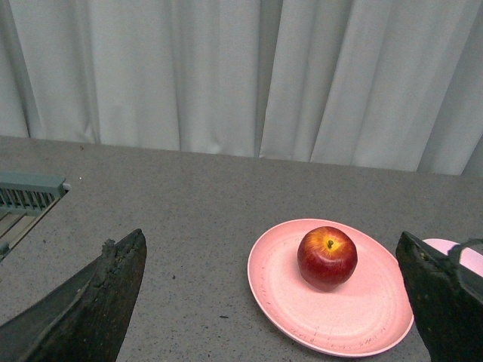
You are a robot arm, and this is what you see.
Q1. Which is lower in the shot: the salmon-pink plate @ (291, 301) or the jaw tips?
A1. The salmon-pink plate @ (291, 301).

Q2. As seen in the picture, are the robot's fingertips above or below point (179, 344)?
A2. Above.

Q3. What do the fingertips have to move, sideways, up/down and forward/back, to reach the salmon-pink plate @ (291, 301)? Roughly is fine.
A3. 58 mm right, 270 mm down and 193 mm forward.

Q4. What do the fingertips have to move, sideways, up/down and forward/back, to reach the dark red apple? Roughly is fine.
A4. 102 mm right, 208 mm down and 214 mm forward.

